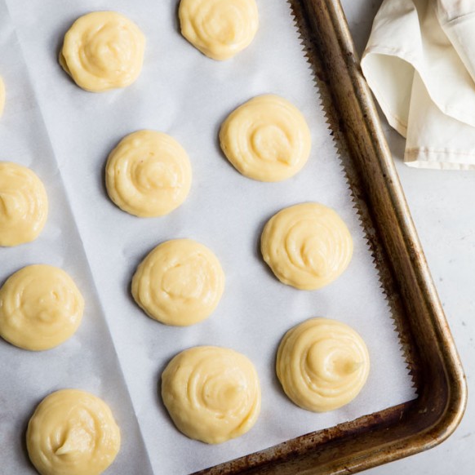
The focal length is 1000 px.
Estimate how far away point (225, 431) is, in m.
0.421
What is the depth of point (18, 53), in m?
0.434
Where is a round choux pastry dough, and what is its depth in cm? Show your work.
Location: (211, 393)
Edges: (169, 363), (254, 423)
Apparent span = √((254 - 169)² + (423 - 363)²) = 104 px
Physical span ≈ 4.4 cm
Depth = focal length × physical span / apparent span = 1000 × 4.4 / 104 = 42.3 cm
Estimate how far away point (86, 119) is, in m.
0.437
